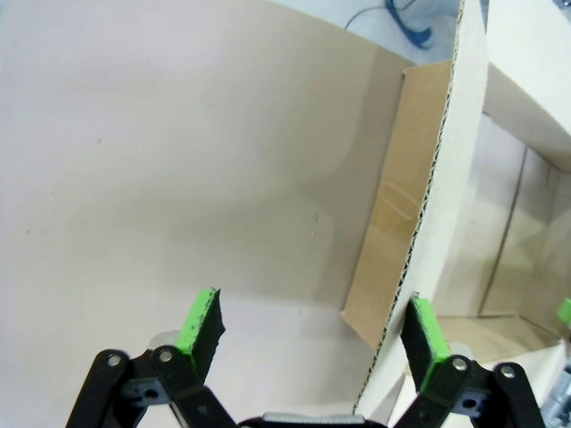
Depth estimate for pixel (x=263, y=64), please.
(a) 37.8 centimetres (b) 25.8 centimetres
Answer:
b
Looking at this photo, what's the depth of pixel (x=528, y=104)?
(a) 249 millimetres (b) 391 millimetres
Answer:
a
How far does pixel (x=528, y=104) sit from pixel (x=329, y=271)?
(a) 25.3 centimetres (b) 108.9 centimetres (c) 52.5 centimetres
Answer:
a
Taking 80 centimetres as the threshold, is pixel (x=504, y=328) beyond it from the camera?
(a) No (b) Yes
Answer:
a
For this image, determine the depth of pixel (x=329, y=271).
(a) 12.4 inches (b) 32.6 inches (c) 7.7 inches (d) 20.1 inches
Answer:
a
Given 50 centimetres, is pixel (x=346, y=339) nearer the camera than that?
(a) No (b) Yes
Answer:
b
